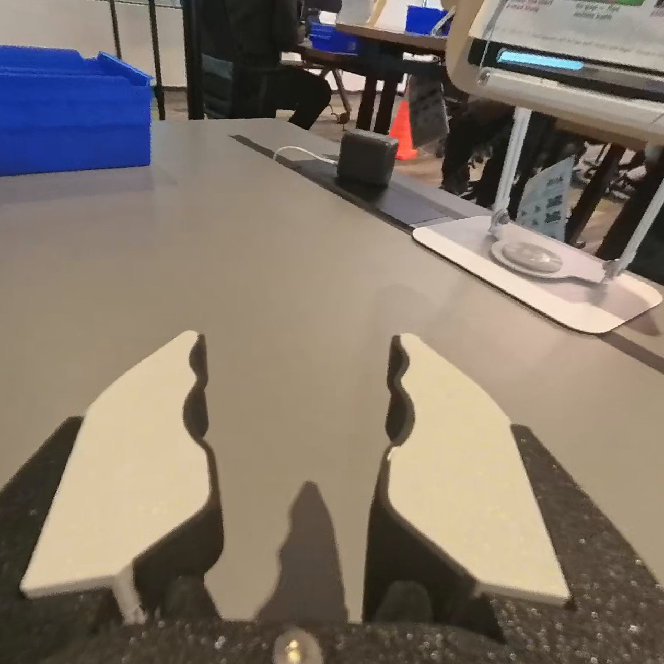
Prompt: ok so point x=588, y=479 and point x=425, y=597, which one is further away from the camera in this shot
Response: Point x=588, y=479.

Prompt: Taking 730 mm as the threshold, is point x=254, y=237 beyond it from the camera? Yes or no?
Response: No.

Prompt: depth from camera for point x=581, y=399
Response: About 309 mm.

